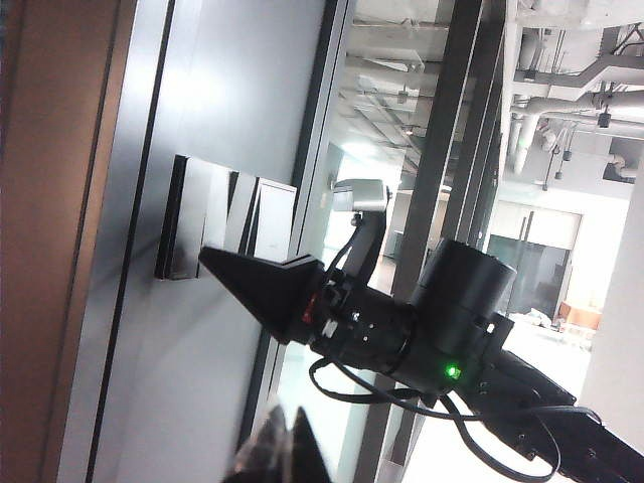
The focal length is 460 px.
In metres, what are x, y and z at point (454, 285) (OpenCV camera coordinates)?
(0.087, 0.030, 0.322)

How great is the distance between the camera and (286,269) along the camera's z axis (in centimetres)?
31.4

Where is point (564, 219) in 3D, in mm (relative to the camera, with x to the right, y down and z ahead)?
(1830, -180, 3600)

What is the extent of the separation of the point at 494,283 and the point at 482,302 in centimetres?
1.6

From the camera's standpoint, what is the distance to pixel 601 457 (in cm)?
32.4

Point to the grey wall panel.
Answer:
(232, 91)

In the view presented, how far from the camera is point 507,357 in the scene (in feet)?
1.091

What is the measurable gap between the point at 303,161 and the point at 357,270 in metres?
0.238

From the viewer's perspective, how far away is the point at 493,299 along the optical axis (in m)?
0.322

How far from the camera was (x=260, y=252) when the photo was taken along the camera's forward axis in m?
0.438

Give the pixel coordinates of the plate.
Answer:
[216, 222]

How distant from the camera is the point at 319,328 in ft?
0.987

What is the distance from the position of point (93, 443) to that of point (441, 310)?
0.242 metres

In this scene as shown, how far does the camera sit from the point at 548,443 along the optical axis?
32.0 cm

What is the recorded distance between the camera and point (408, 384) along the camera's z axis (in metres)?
0.327

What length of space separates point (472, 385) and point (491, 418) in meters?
0.024
